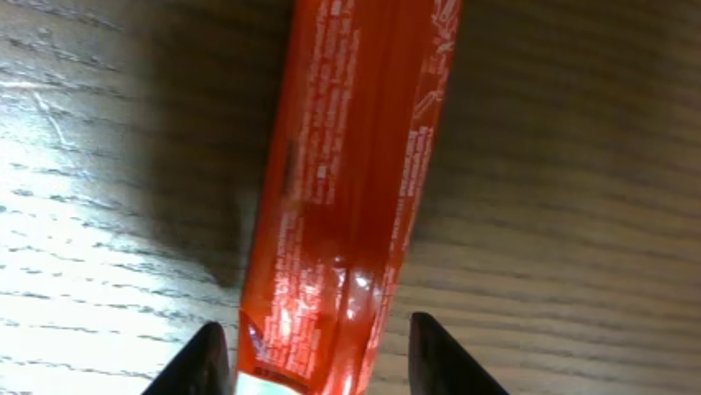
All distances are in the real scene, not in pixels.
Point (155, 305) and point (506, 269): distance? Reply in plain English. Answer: Point (506, 269) lies at a distance from point (155, 305) of about 8 centimetres.
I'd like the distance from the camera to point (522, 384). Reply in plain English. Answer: Point (522, 384) appears at a camera distance of 14 centimetres.
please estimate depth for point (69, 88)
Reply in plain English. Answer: Point (69, 88) has a depth from the camera of 8 centimetres.
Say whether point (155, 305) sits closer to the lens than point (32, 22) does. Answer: Nope
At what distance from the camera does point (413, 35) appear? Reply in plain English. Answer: The range from the camera to point (413, 35) is 8 centimetres.
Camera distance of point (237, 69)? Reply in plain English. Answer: The z-distance from the camera to point (237, 69) is 9 centimetres.
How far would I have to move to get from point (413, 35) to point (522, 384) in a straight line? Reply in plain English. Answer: In the real scene, point (413, 35) and point (522, 384) are separated by 10 centimetres, point to point.
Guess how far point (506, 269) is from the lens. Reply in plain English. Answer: The camera sees point (506, 269) at a depth of 12 centimetres.
